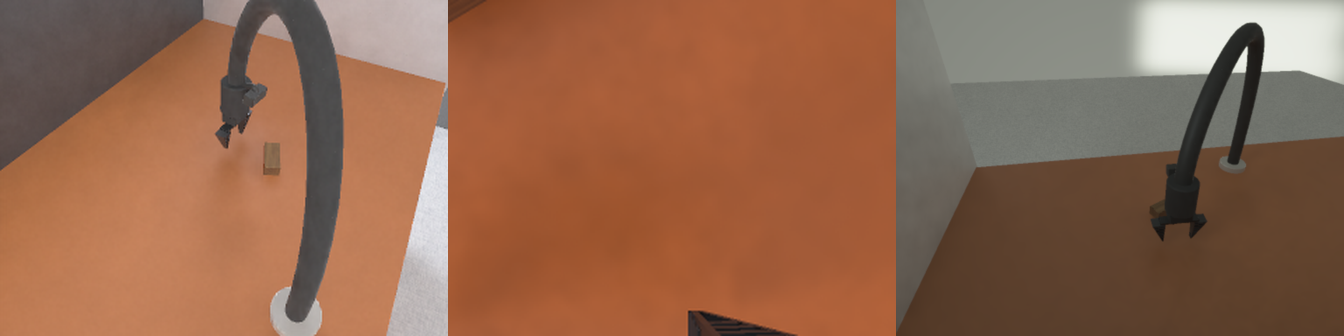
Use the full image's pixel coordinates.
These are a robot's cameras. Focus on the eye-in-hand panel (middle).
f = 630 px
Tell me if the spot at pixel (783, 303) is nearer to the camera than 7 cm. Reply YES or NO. NO.
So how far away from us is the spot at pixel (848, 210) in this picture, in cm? 17.9 cm.
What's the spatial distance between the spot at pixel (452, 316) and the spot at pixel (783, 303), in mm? 90 mm.
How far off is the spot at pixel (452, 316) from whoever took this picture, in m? 0.163 m.
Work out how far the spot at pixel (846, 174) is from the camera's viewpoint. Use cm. 17.9 cm.
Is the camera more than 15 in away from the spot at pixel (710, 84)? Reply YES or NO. NO.
